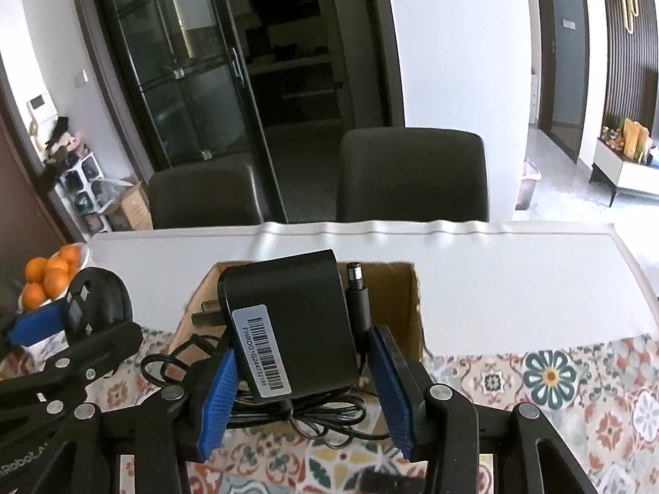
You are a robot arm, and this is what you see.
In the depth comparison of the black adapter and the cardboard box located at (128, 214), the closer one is the black adapter.
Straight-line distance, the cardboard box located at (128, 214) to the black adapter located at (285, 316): 199.6cm.
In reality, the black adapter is 4.0cm wide.
